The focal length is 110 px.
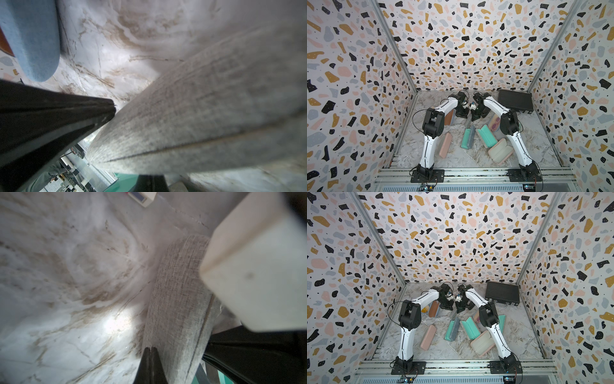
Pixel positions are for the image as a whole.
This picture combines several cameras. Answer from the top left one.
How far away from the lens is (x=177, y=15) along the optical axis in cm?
7.2

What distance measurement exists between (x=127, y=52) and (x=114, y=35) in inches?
0.75

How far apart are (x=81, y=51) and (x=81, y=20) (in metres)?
0.035

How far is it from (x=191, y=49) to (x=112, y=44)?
0.255 ft

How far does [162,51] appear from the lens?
8.7cm

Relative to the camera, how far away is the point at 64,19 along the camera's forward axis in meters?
0.131

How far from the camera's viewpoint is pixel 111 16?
96 mm

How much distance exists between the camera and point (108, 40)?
110 mm

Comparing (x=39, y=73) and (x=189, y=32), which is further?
(x=39, y=73)

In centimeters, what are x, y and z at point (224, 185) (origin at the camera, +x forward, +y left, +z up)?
(11.6, -7.9, -9.0)

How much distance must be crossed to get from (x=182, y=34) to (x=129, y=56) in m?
0.053

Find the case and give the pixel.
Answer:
(199, 108)

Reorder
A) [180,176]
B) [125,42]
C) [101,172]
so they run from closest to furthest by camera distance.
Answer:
[125,42], [180,176], [101,172]

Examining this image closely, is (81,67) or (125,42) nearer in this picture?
(125,42)

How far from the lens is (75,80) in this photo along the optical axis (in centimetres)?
18.2

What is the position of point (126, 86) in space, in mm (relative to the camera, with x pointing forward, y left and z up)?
(126, 29, 10)

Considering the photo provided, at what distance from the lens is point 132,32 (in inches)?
3.65

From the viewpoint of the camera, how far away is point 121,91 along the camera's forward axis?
0.438ft
